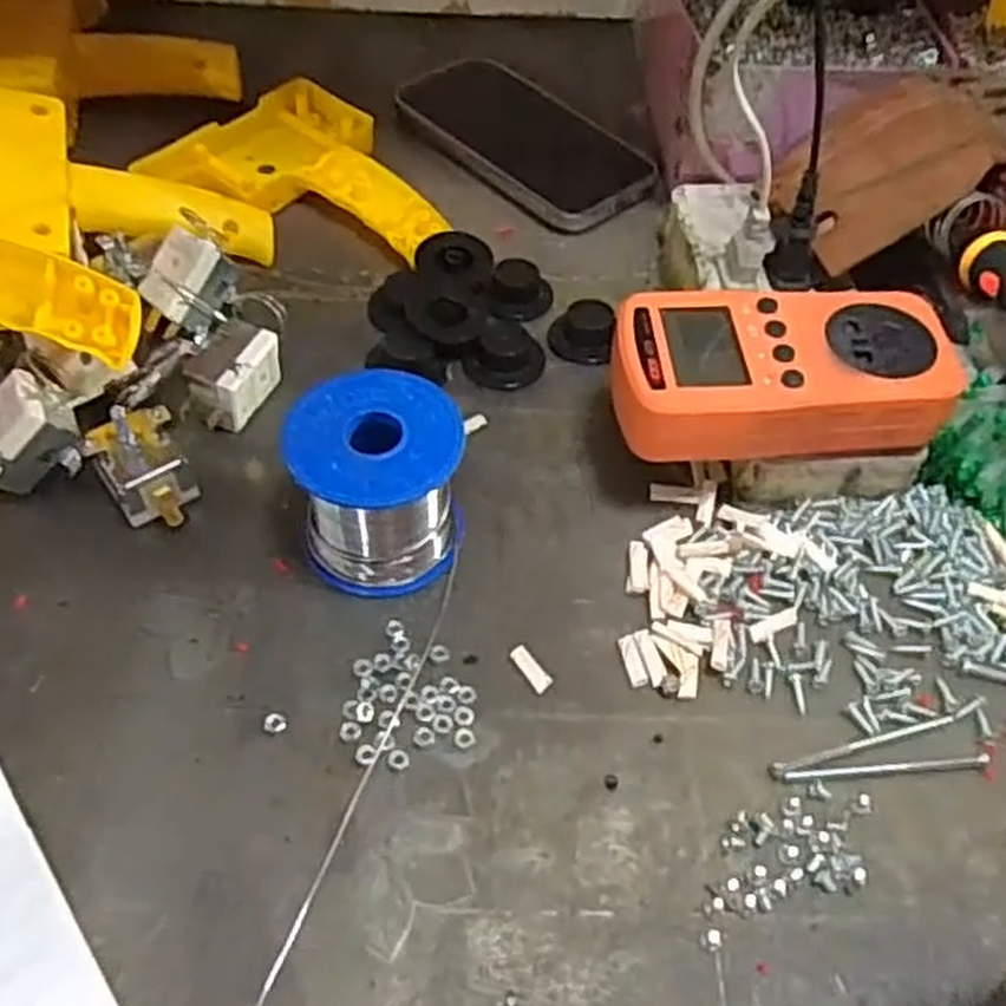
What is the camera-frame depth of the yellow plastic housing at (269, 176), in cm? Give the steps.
Edges: (177, 139), (450, 229)
Real size across the view ≈ 15.9 cm
Size in the image = √((450 - 177)² + (229 - 139)²) = 287 px
Focal length ≈ 920 px
Depth = focal length × real size / size in the image = 920 × 15.9 / 287 = 51.0 cm
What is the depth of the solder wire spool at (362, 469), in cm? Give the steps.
Edges: (372, 369), (372, 596)
Real size across the view ≈ 8.6 cm
Size in the image = 596 - 369 = 227 px
Depth = focal length × real size / size in the image = 920 × 8.6 / 227 = 34.9 cm
